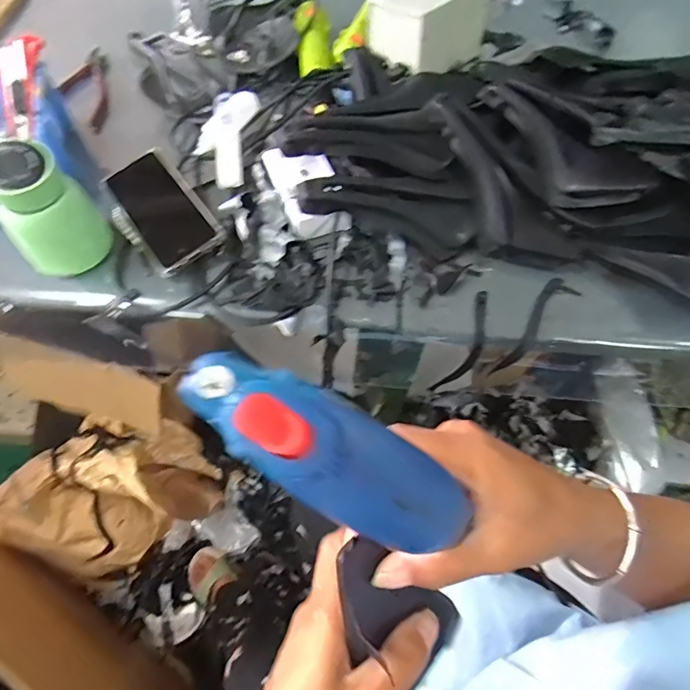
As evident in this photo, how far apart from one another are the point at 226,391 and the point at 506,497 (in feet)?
0.46

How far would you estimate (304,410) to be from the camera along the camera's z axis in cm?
14.7

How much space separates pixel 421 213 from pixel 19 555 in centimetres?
117.4

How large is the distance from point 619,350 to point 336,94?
47.4cm

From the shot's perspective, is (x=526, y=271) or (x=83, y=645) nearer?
(x=526, y=271)

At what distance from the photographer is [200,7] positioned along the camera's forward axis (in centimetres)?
69.4

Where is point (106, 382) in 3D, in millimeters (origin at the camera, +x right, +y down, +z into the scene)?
(-584, 92, 1141)

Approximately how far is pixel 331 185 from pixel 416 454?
39.7cm

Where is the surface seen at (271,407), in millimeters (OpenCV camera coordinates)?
(-23, 20, 144)

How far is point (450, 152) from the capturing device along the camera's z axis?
528 millimetres

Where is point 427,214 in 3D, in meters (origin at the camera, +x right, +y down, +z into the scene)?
(0.092, -0.147, 0.522)

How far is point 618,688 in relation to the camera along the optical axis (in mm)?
301

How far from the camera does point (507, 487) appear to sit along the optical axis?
21.3cm

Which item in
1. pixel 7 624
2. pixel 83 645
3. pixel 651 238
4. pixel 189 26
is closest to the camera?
pixel 651 238

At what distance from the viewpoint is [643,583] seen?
29.6cm

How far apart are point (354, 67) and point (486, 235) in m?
0.29

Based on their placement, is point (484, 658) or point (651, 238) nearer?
point (484, 658)

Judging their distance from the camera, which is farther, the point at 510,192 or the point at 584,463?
the point at 584,463

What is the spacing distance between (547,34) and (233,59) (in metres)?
0.51

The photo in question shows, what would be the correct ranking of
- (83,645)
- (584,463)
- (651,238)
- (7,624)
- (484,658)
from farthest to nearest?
(584,463)
(83,645)
(7,624)
(651,238)
(484,658)

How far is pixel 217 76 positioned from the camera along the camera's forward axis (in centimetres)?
63.8

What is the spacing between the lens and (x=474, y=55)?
666 mm

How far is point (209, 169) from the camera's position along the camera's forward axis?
22.43 inches
